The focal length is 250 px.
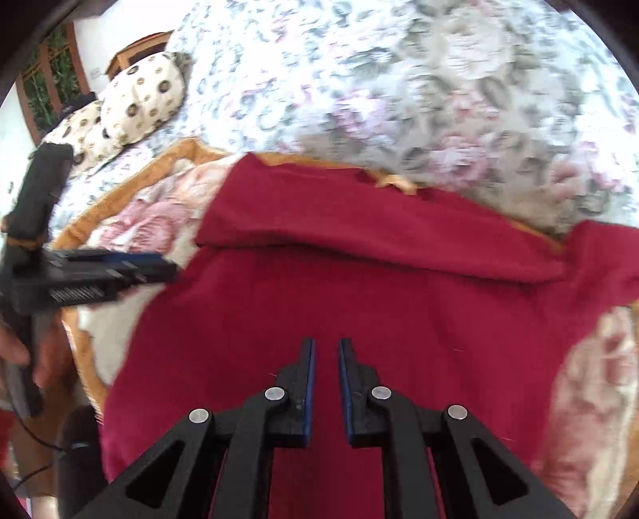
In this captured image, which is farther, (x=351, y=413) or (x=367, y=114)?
(x=367, y=114)

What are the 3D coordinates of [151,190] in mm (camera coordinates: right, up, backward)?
(-345, 188, -386)

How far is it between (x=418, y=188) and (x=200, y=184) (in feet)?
1.168

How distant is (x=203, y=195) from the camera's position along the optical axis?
343 mm

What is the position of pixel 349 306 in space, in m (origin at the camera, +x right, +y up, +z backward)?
(0.020, -0.016, -0.179)

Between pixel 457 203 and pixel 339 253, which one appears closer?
pixel 339 253

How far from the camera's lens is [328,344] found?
0.532ft

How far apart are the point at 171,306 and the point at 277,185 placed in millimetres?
176

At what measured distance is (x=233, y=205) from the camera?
243 millimetres

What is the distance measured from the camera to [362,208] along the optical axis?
0.224 meters

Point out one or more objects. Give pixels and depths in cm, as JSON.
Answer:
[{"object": "tan label", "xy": [395, 182], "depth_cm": 28.4}, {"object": "dark red garment", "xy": [360, 311], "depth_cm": 17.5}]

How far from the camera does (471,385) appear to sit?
0.421 feet

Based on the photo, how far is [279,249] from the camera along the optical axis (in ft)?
0.719

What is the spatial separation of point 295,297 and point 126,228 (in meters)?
0.379

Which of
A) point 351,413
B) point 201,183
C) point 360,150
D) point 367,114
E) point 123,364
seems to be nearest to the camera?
point 351,413

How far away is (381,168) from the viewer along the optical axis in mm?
329

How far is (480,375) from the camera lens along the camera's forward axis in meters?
0.130

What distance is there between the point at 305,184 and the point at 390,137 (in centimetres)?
14.6
